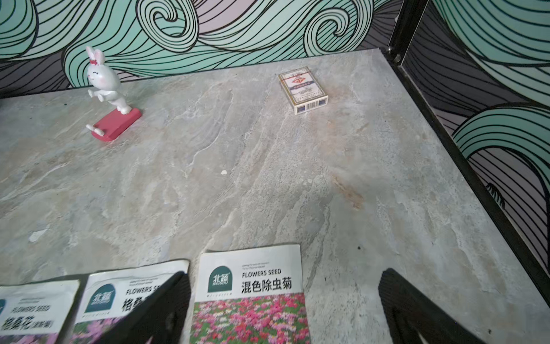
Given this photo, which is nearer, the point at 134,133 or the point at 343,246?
the point at 343,246

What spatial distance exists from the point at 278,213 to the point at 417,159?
8.30 inches

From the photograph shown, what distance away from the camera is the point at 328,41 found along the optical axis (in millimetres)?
427

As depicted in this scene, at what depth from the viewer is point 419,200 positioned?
0.799 ft

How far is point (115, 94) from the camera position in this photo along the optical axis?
1.042 ft

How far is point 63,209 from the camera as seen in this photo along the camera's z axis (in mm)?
264

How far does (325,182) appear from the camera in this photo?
0.262 m

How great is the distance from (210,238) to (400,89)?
0.390m

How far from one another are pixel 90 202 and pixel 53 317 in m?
0.124

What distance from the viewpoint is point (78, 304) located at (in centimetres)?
20.4

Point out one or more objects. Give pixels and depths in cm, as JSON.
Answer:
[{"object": "red-pink packet", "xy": [250, 297], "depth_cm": 19.9}]

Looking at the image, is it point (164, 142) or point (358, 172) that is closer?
point (358, 172)

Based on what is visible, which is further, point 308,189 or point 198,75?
point 198,75

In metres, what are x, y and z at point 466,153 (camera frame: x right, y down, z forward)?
(0.277, -0.023, 0.286)

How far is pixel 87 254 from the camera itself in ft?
0.756

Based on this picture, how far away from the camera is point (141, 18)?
0.374m

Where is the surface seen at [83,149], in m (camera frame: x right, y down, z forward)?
(-0.326, -0.031, 0.319)

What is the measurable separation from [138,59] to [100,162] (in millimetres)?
251
